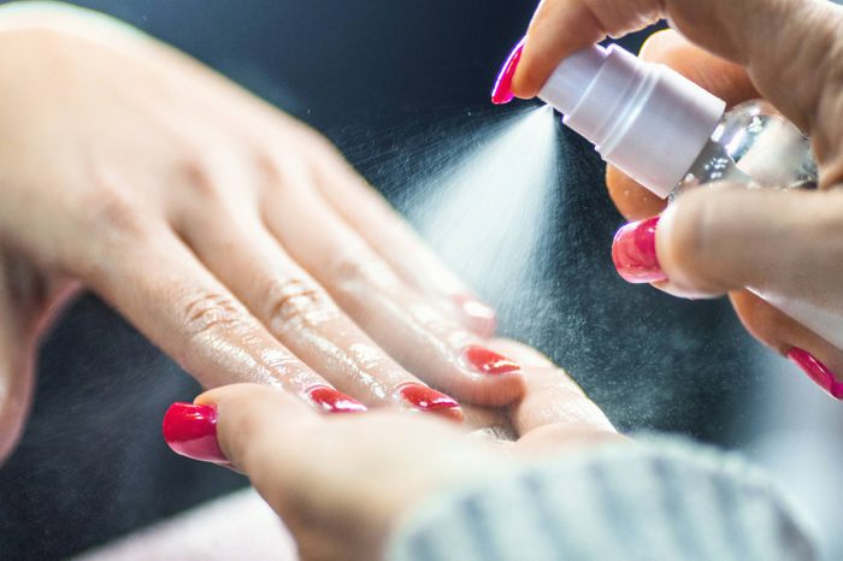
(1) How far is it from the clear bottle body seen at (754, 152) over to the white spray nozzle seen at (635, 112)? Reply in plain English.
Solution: Somewhere around 1.3in.
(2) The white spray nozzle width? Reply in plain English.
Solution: Around 0.9in, I'd say.
